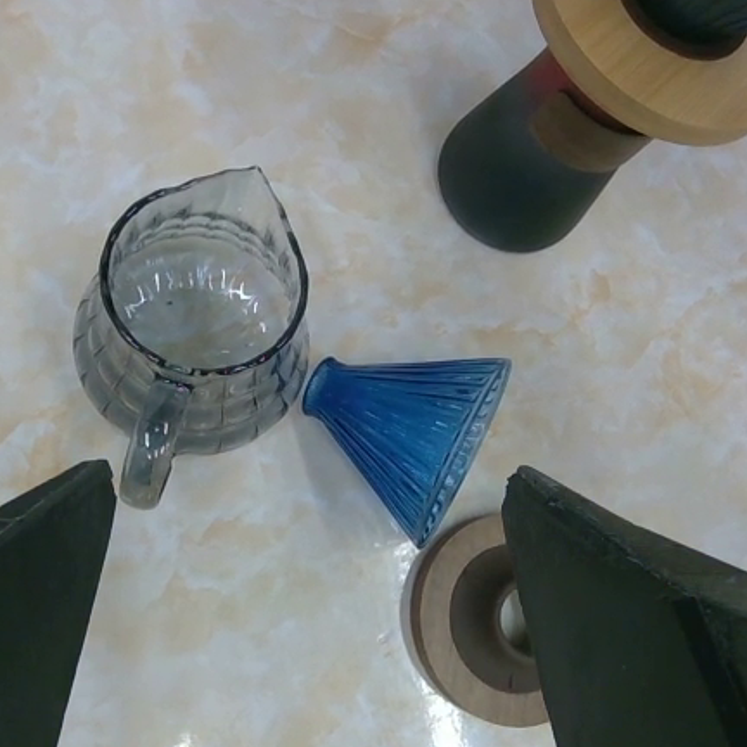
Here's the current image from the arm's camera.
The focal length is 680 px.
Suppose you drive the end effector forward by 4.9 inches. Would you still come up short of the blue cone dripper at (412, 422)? No
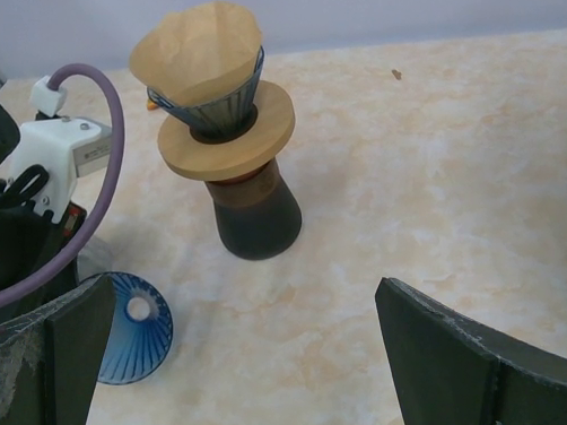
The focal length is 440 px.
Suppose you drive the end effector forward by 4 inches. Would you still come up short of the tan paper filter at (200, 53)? Yes
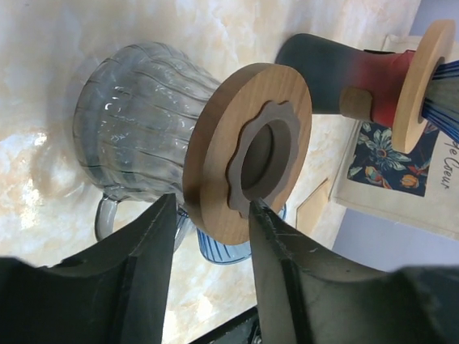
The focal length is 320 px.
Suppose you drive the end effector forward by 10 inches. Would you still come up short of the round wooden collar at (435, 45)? No
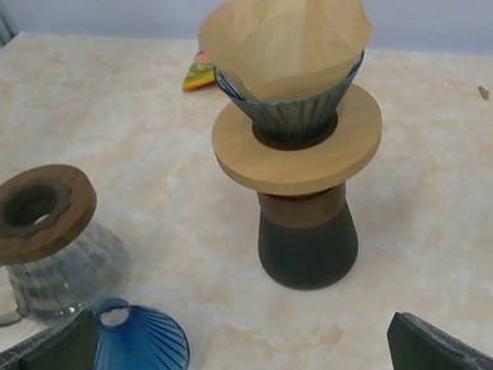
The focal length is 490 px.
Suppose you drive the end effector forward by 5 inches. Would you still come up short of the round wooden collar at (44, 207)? Yes
